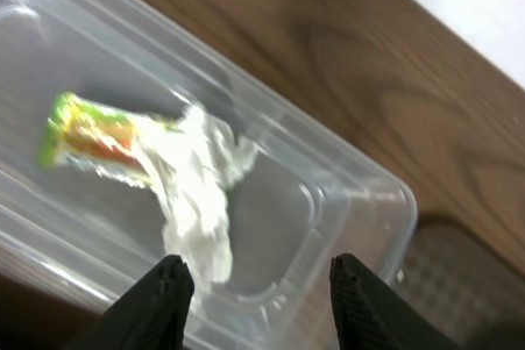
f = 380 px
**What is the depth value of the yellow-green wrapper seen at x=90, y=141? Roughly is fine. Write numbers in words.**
Two hundred fifty-six millimetres.

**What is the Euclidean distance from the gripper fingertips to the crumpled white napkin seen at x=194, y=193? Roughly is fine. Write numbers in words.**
One hundred fifty millimetres.

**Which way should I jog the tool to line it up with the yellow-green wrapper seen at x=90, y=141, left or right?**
Left.

